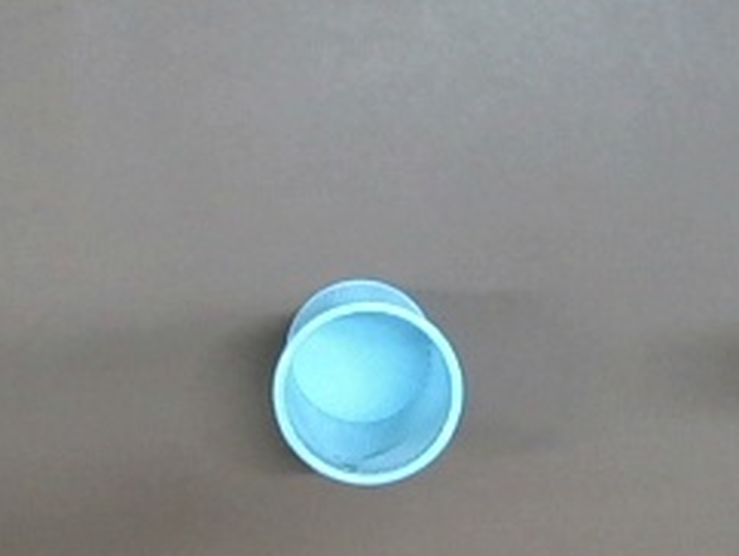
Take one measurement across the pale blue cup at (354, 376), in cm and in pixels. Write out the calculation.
Actual size ≈ 9.6 cm
Endpoints: (296, 318), (435, 456)
Size in the image = sqrt((435 - 296)^2 + (456 - 318)^2) = 196 px
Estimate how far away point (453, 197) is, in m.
0.647
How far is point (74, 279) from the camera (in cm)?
65.9
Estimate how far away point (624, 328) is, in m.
0.657
